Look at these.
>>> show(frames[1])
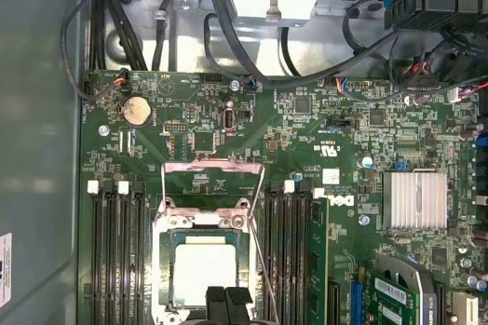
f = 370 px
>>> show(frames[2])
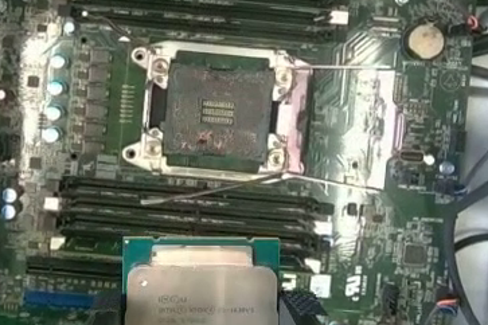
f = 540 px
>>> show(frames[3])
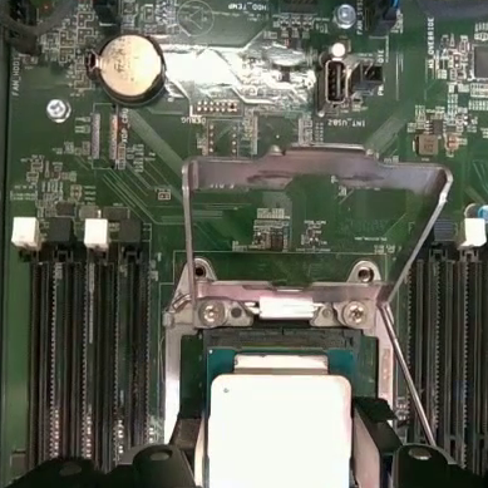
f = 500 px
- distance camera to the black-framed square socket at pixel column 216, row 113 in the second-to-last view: 12 inches
